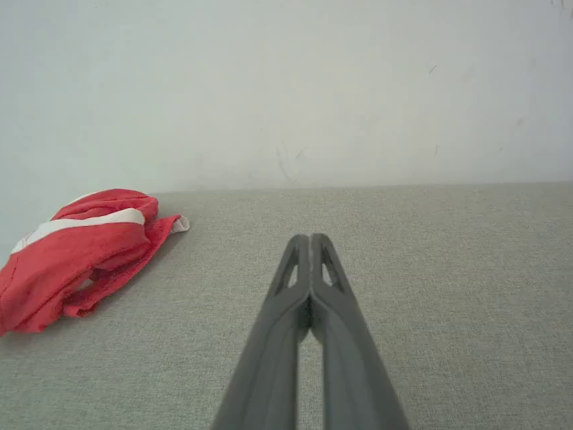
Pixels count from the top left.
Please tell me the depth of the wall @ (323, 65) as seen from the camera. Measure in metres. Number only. 0.472
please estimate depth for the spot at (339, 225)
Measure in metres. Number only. 0.360
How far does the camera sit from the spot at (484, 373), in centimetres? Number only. 20.7
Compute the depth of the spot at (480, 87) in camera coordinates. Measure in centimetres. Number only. 46.1
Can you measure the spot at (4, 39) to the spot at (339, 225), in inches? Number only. 22.3
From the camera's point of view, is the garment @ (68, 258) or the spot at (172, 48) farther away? spot at (172, 48)
